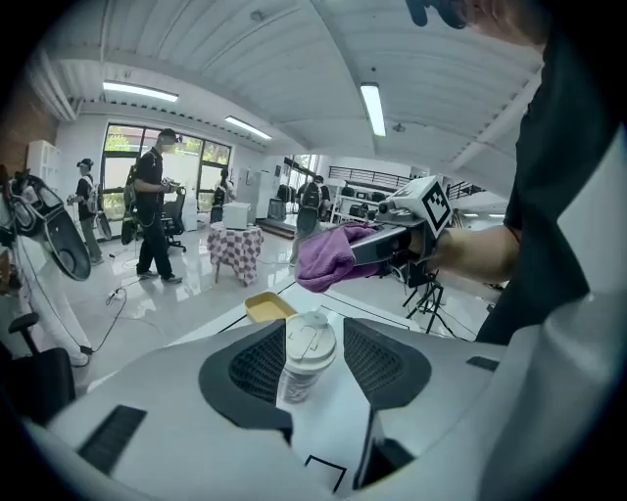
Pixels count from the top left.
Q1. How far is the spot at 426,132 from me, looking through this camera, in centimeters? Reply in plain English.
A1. In this image, the depth of the spot at 426,132 is roughly 196.9cm.

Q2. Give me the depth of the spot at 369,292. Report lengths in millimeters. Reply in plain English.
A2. Measured from the camera, the spot at 369,292 is 2440mm away.

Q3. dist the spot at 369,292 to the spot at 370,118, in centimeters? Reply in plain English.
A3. The segment joining the spot at 369,292 and the spot at 370,118 has a length of 281.4cm.

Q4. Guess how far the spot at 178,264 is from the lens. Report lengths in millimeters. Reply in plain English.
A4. The camera sees the spot at 178,264 at a depth of 1831mm.

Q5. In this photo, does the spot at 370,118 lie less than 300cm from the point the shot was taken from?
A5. yes

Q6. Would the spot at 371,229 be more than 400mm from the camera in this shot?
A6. no

